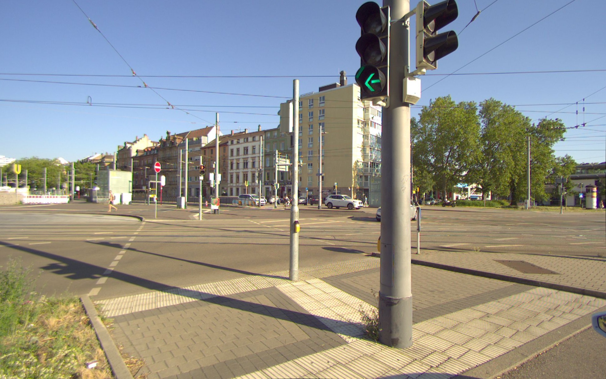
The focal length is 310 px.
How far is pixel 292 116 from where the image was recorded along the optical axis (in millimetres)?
5604

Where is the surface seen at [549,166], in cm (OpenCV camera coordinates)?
(4858, -474, 6190)

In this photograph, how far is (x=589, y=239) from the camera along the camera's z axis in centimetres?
1096

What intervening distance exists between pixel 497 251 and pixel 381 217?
248 inches

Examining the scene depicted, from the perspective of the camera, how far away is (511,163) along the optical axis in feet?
173

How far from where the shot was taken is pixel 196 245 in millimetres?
8846

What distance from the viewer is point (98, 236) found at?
10.1 m

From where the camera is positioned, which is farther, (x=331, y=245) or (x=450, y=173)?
(x=450, y=173)

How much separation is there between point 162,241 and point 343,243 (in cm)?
559

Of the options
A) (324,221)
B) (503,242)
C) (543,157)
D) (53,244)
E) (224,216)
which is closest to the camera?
(53,244)

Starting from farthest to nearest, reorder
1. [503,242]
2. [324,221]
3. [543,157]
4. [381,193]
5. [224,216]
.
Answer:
[543,157]
[224,216]
[324,221]
[503,242]
[381,193]

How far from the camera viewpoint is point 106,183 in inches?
1562

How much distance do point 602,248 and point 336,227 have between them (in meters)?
8.84

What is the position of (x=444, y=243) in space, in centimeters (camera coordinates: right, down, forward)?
(436, 155, 975)

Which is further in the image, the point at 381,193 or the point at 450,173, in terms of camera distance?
the point at 450,173

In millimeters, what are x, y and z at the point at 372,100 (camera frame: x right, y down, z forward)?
(637, -832, 2960)

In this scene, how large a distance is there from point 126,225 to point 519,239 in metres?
16.0

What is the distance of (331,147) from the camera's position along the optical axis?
63.7 meters

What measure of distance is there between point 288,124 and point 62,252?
6403mm

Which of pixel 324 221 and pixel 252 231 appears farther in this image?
pixel 324 221

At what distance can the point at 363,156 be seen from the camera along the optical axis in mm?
64334

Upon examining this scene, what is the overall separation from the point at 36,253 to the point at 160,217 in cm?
1064

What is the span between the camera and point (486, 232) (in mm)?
12924
